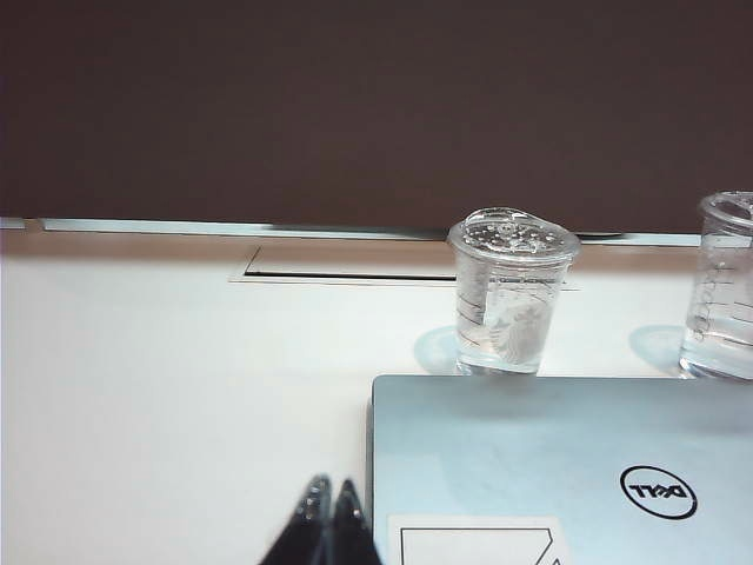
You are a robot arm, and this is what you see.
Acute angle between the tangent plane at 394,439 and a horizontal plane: 1 deg
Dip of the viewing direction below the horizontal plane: 24 deg
